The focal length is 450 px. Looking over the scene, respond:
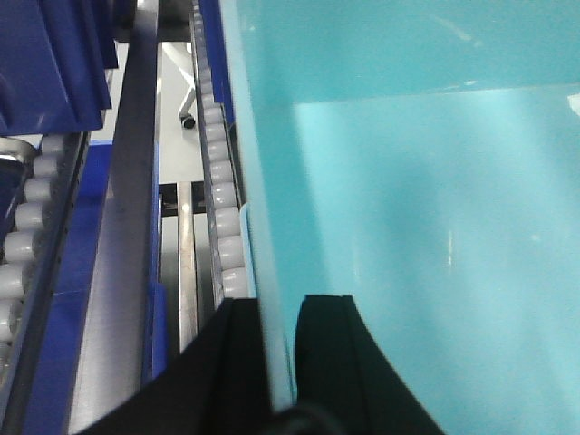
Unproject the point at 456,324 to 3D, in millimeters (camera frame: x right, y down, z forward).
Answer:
(78, 57, 198)

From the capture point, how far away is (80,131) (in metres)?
0.485

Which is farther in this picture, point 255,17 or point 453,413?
point 255,17

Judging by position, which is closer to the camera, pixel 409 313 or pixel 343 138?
pixel 409 313

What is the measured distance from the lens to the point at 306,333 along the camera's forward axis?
9.3 centimetres

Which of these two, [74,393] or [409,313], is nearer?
[409,313]

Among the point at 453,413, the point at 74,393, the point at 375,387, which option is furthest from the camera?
the point at 74,393

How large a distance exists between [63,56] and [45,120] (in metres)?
0.074

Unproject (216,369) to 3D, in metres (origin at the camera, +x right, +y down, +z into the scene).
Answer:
(-0.011, 0.031, 0.080)

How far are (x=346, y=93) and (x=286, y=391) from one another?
17.7cm

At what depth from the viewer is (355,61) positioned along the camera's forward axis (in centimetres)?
21.7

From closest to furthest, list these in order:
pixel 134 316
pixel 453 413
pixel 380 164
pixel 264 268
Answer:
pixel 264 268
pixel 453 413
pixel 380 164
pixel 134 316

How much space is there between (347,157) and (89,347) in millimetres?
195

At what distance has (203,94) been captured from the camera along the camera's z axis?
0.575 m

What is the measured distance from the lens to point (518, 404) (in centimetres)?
18.6

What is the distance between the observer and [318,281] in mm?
212

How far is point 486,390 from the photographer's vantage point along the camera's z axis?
0.189 m

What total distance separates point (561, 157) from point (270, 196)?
0.147 meters

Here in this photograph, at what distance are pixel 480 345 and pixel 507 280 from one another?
0.104 ft

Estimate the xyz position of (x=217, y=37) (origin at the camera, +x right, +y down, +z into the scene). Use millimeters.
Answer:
(-57, -149, 427)

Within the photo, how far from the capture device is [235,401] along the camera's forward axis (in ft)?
0.253

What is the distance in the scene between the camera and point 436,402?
0.188 m

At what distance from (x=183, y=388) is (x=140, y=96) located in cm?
47.2
